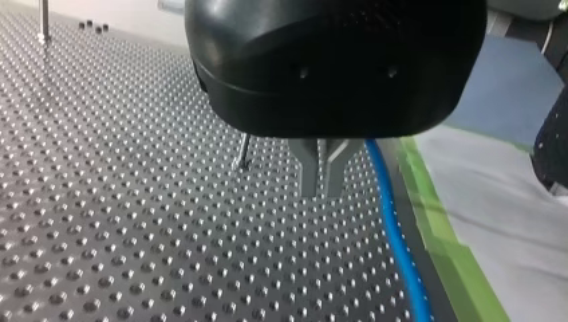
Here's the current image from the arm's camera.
The distance from the camera to the thin post at <244, 150> is 43 centimeters.
Seen from the camera, the spot at pixel <272, 235> lies at a depth of 35 centimeters.
A straight line from the thin post at <244, 150> to the spot at pixel <539, 67> would be 101 centimeters long.
As for the spot at pixel <330, 266> and the spot at pixel <153, 156>, the farther away is the spot at pixel <153, 156>.
Judging by eye, the spot at pixel <138, 180> is 37 centimeters from the camera.
The estimated distance from the spot at pixel <138, 180> to the spot at pixel <330, 266> is 19 centimeters.
Along the camera's viewing axis, the spot at pixel <178, 208> is 35 centimeters out.
The distance of the spot at pixel <153, 156> from the spot at pixel <34, 136> is about 11 centimeters.
